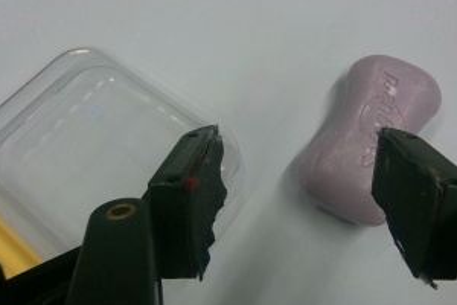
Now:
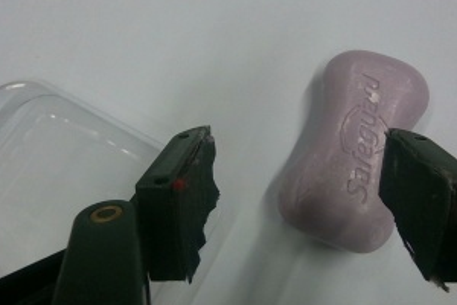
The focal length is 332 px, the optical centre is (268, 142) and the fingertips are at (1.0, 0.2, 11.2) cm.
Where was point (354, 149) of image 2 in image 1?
[371, 131]
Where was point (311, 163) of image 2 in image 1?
[331, 139]
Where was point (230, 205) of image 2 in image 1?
[253, 176]
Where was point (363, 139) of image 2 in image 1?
[379, 124]
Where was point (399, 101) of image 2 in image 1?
[415, 97]
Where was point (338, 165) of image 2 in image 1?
[356, 142]
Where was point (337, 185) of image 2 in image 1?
[353, 158]
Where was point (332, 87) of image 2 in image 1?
[356, 81]
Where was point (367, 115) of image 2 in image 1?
[385, 105]
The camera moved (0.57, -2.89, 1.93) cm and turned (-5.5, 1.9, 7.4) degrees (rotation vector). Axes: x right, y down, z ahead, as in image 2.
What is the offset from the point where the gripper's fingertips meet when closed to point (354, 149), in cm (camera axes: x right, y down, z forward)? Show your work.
Same point in image 1: (371, 131)
Lens distortion: small
Corrected for the turn = (371, 131) rotated by (5.5, -1.9, -7.4) degrees = (356, 87)
Disparity in y = 87 - 149 = -62 px
Pixels from centre = 87 - 142 = -55 px
Depth = (focal length * move down - pixels from centre * move ahead) / disparity = (332 * (-2.89) - (-55) * 1.93) / (-62) = (-959.48 - (-106.15)) / (-62) = -853.33 / (-62) = 13.8 cm
Right of the camera = (x - centre x) * depth / focal length = (354 - 268) * 13.8 / 332 = 3.6 cm
Down from the camera = (y - centre y) * depth / focal length = (149 - 142) * 13.8 / 332 = 0.3 cm
From the fingertips = (right, down, depth) - fingertips = (3.6, 0.3, 13.8) - (1.0, 0.2, 11.2) = (2.6, 0.1, 2.6) cm
Between the fingers? no
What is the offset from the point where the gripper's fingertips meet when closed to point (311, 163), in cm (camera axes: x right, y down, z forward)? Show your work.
Same point in image 1: (331, 139)
Lens distortion: small
Corrected for the turn = (331, 139) rotated by (5.5, -1.9, -7.4) degrees = (317, 100)
Disparity in y = 100 - 163 = -63 px
Pixels from centre = 100 - 142 = -42 px
Depth = (focal length * move down - pixels from centre * move ahead) / disparity = (332 * (-2.89) - (-42) * 1.93) / (-63) = (-959.48 - (-81.06)) / (-63) = -878.42 / (-63) = 13.9 cm
Right of the camera = (x - centre x) * depth / focal length = (311 - 268) * 13.9 / 332 = 1.8 cm
Down from the camera = (y - centre y) * depth / focal length = (163 - 142) * 13.9 / 332 = 0.9 cm
From the fingertips = (right, down, depth) - fingertips = (1.8, 0.9, 13.9) - (1.0, 0.2, 11.2) = (0.8, 0.7, 2.7) cm
Between the fingers? no
